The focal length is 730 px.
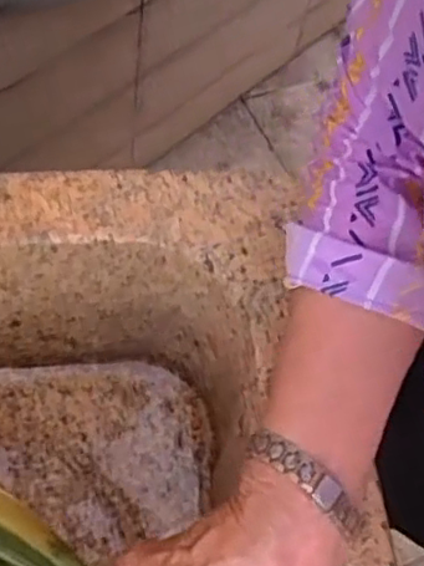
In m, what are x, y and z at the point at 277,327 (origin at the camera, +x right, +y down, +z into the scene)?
(0.036, 0.024, 0.426)

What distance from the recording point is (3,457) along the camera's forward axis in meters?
0.563

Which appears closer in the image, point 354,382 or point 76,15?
point 354,382

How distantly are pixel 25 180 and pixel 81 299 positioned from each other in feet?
0.309

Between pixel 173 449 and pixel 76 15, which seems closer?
pixel 173 449

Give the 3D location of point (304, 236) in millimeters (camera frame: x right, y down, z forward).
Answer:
(42, -23, 351)

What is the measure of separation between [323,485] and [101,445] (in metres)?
0.294

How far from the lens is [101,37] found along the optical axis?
1.001 meters

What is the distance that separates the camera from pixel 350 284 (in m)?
0.337

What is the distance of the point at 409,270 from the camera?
1.106 feet

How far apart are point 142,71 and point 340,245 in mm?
887

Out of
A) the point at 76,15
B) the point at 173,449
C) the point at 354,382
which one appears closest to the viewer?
the point at 354,382

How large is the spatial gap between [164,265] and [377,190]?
0.164 meters

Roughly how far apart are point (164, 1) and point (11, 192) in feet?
2.354

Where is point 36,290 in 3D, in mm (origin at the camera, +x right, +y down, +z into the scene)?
(-117, 5, 480)

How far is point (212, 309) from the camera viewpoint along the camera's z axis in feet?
1.557

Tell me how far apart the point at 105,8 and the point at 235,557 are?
2.703 ft

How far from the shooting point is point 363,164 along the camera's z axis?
33.7 centimetres

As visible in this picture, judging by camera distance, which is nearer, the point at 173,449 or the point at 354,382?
the point at 354,382

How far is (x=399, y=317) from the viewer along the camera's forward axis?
343 millimetres

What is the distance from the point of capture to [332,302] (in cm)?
33.9

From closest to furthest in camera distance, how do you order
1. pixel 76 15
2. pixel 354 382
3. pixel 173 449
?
pixel 354 382 < pixel 173 449 < pixel 76 15

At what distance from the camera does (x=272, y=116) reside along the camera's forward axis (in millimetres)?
1527
